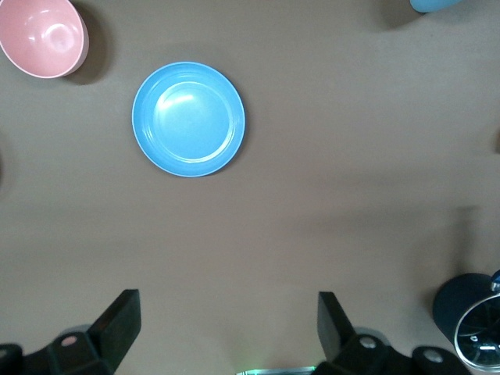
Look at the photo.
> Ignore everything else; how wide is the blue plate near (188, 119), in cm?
Probably around 20.2 cm.
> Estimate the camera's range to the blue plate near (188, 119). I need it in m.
Close to 0.548 m.
